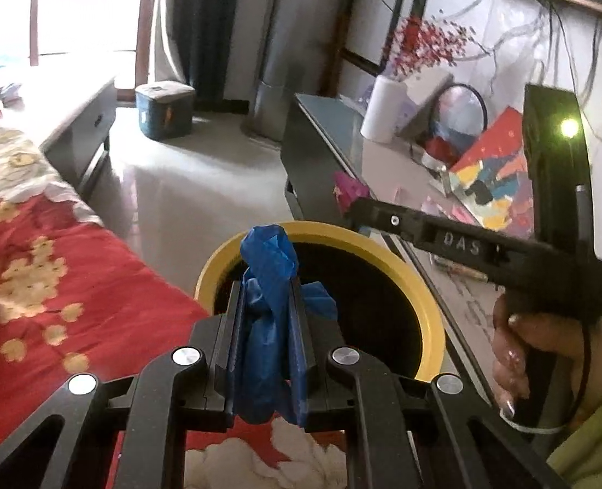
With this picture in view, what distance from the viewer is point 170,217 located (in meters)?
1.167

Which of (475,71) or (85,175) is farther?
(85,175)

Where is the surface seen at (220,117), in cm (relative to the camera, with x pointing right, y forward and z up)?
(-48.3, 191.7, 77.3)

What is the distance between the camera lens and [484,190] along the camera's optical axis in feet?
2.441

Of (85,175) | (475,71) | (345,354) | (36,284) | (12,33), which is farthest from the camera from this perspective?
(12,33)

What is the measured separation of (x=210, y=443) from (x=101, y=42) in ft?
7.802

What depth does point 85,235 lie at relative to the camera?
0.800ft

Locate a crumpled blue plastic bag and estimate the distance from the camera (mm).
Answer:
(269, 270), 112 mm

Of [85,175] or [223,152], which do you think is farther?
[223,152]

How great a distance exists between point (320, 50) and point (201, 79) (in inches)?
27.44

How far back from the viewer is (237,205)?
1306mm

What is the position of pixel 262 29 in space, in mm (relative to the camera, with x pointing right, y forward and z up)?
(-195, 1639, 1226)

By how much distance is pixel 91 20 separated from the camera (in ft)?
4.895

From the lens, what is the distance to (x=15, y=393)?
13.3 centimetres

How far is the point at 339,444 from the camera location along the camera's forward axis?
0.206 meters

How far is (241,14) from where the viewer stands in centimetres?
156.3

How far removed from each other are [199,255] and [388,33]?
121.1cm

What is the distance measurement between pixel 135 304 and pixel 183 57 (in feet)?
5.835

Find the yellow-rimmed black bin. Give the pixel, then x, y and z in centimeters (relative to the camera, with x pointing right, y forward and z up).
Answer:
(421, 297), at (14.5, 38.6, -6.6)
